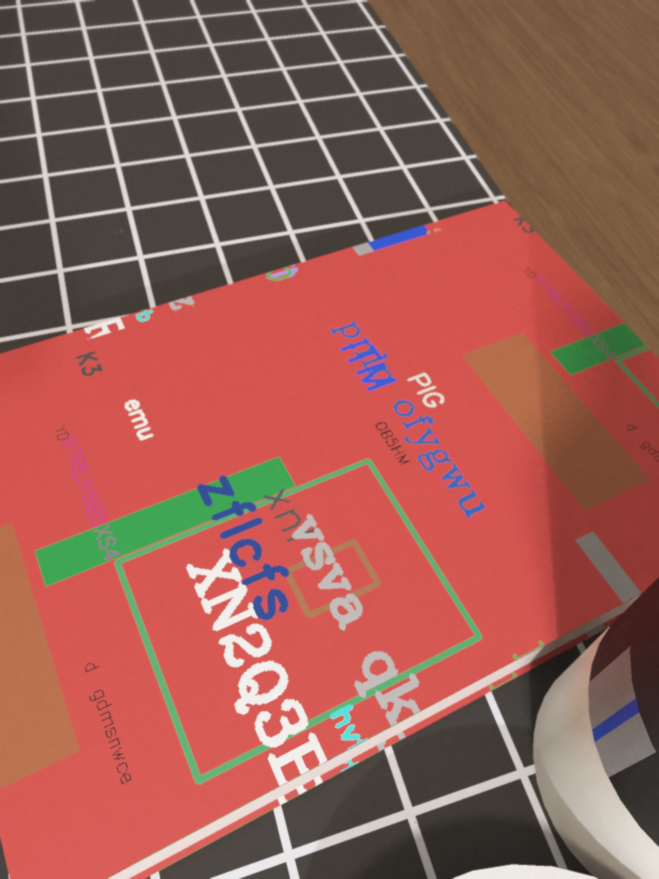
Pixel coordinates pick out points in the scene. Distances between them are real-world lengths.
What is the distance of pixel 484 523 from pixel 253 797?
84 mm

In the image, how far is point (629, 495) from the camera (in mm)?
193

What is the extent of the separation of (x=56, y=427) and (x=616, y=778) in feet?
0.509

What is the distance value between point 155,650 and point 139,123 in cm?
24.8

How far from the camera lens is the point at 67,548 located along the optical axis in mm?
176

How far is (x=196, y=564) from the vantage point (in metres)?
0.175

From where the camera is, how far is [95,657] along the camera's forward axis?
0.162 meters

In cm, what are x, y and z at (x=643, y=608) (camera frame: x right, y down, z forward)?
(5.7, 3.0, 13.1)

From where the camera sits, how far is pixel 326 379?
21.0 cm

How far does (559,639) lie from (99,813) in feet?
0.370

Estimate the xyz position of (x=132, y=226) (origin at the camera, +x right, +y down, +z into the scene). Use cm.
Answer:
(-7.6, -8.2, 28.1)

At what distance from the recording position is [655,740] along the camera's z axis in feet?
0.392

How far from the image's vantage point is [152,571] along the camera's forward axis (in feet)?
0.570

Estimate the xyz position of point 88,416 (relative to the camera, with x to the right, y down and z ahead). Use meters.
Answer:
(-0.066, -0.006, 0.199)

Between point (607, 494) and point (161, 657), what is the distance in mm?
120

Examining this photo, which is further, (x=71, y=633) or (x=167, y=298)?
(x=167, y=298)

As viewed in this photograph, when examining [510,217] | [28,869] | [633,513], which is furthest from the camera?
[510,217]

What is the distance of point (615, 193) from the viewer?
138.6 centimetres

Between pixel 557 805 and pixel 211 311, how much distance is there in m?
0.161

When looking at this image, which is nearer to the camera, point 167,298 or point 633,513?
point 633,513

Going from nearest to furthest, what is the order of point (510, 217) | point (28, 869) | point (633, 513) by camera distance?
point (28, 869) < point (633, 513) < point (510, 217)

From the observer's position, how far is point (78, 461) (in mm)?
190
